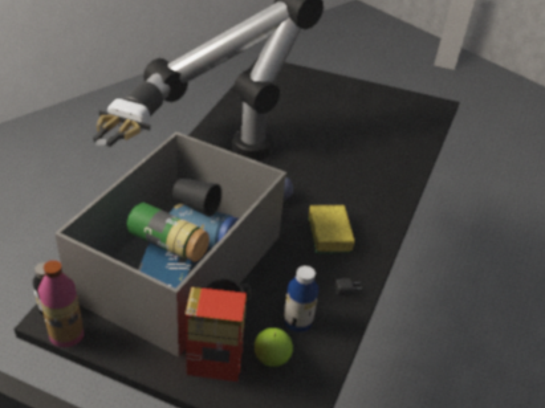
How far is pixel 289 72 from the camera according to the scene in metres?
1.98

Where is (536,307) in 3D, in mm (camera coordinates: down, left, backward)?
(392, -972, -2602)

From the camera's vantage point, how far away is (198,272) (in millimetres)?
1109

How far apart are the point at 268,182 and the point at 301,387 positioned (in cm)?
42.1

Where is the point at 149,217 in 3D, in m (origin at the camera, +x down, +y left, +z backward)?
(0.025, 0.227, -1.218)

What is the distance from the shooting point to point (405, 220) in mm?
1505

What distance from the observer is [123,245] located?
4.476 ft

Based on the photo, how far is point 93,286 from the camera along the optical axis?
117.7 cm

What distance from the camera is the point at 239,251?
1249 mm

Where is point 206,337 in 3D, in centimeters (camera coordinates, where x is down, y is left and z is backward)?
(21.5, 10.7, -106.5)

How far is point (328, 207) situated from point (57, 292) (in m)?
0.63

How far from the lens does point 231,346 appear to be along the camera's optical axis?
1.07 meters

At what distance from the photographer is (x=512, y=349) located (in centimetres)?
243.8

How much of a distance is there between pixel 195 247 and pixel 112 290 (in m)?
0.17

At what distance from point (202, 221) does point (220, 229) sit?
0.04 meters

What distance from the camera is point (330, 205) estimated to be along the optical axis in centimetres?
147.0
